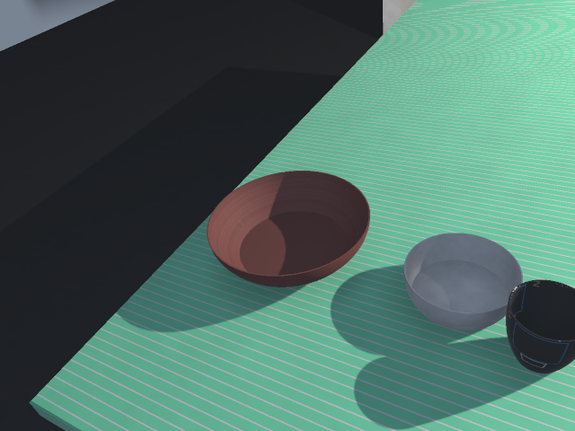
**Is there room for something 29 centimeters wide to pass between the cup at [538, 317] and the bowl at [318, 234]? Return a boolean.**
False

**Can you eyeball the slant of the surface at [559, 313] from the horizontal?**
79°.

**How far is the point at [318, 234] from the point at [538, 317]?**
27 centimeters.

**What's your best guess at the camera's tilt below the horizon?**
38°.

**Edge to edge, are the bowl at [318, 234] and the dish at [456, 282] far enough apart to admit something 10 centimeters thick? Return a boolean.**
False

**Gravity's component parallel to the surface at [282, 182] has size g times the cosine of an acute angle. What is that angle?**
21°.

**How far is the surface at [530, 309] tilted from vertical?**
12°.

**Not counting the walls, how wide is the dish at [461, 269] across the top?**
11 centimeters.

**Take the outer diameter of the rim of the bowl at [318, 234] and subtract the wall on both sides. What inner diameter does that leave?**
20 centimeters.

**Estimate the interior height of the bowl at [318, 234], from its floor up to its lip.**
5 centimeters.

